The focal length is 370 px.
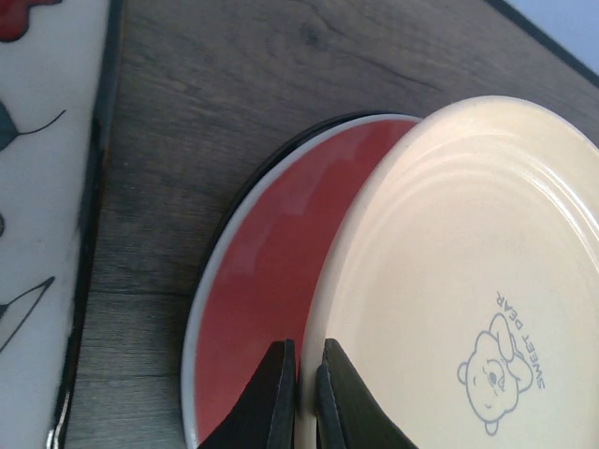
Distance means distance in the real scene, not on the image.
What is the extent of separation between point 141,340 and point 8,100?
3.69 inches

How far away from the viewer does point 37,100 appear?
115 millimetres

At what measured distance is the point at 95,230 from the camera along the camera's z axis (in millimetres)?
120

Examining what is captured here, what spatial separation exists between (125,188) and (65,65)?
4.6 cm

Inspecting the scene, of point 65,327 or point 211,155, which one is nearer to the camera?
point 65,327

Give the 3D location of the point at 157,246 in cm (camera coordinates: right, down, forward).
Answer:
(-5.9, 0.8, 14.8)

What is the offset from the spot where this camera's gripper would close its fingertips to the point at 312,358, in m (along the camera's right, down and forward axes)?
(0.001, -0.005, -0.013)

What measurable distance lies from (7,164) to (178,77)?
0.236ft

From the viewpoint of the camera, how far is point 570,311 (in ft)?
0.55

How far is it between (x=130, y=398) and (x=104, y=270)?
0.166 ft

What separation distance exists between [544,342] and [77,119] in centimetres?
20.0

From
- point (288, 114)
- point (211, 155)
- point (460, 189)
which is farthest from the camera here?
point (288, 114)

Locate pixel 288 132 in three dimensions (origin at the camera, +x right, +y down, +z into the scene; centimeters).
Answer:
(-0.7, -4.7, 18.1)

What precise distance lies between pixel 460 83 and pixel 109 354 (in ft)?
0.86

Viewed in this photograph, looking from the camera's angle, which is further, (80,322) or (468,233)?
(468,233)

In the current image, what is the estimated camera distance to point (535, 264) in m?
0.16

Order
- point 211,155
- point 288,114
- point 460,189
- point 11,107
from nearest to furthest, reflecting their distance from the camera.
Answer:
point 11,107, point 460,189, point 211,155, point 288,114

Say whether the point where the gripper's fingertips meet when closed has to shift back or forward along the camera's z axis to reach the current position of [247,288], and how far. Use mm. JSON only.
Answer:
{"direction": "forward", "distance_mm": 31}

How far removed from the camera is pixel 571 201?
163 millimetres

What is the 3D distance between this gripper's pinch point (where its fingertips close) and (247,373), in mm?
39

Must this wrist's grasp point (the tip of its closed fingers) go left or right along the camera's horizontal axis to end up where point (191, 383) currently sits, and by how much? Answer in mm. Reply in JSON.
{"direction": "left", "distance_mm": 36}

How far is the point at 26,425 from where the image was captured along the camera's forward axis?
0.362ft

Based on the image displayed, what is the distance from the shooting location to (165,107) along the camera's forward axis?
0.15 metres

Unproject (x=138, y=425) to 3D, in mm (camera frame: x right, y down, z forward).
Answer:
(-64, 77, 142)

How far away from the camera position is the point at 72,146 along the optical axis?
11.8cm

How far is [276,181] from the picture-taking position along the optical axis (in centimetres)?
13.4

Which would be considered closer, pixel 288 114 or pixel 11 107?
pixel 11 107
